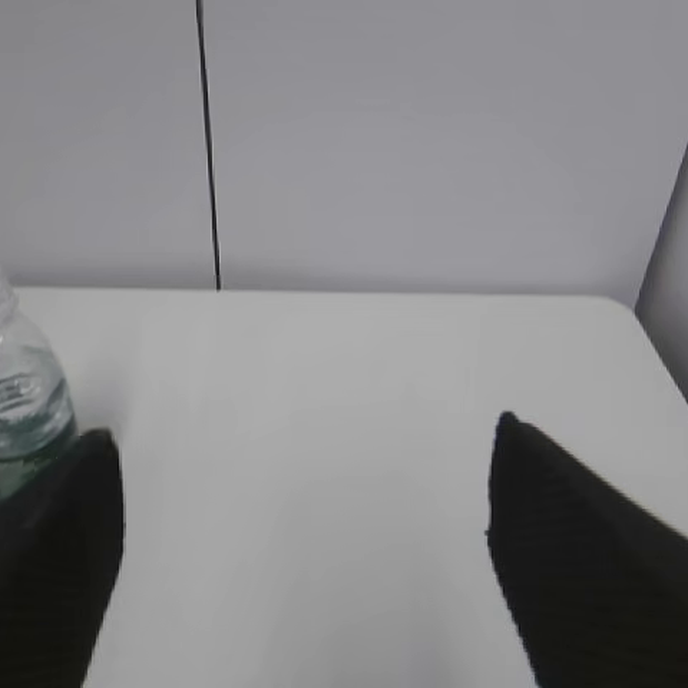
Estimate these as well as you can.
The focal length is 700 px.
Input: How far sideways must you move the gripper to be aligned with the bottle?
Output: left 15.2 cm
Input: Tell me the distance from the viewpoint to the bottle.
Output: approx. 37.2 cm
